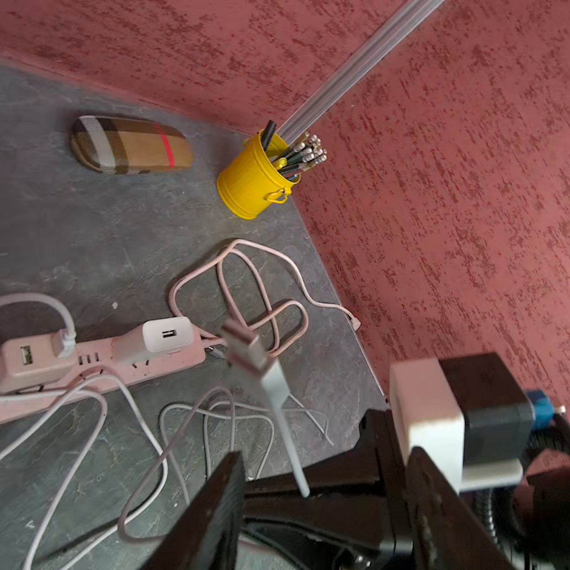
(1) If the gripper was sweeping leftward in the camera view to line up with the plug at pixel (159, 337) and stopped now, which describes its error, overshot or stopped short?
Solution: stopped short
(2) If the left half of the photo were blacked out, could you still see the plug?
Solution: no
